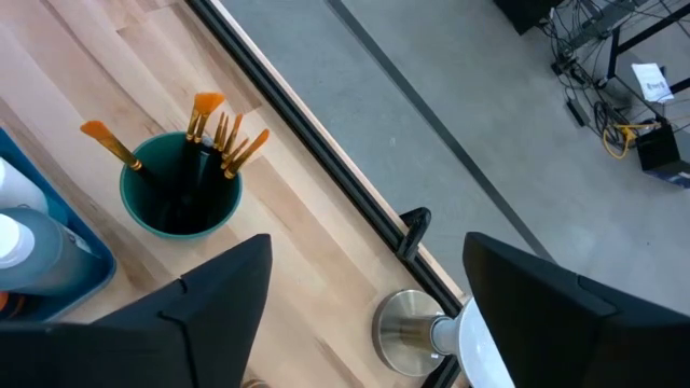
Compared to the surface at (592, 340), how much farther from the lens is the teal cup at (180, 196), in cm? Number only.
25.9
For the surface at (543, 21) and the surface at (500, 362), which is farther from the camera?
surface at (543, 21)
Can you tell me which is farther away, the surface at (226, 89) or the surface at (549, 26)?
surface at (549, 26)
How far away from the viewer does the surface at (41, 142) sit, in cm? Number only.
34.3
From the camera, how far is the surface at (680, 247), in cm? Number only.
226.3
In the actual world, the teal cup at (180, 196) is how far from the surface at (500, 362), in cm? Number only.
30.8
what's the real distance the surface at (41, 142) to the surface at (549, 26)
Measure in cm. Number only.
285.6
